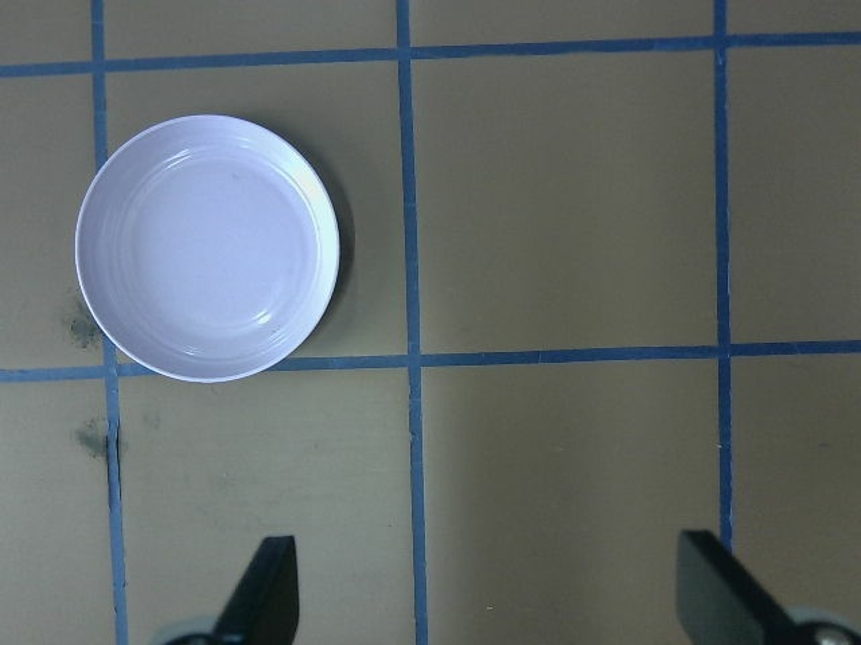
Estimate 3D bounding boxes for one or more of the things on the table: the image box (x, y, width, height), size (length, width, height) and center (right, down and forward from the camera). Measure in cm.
white plate: [75, 116, 264, 266]; [19.3, 19.1, 2.3]; [-16.7, -5.5, 47.7] cm

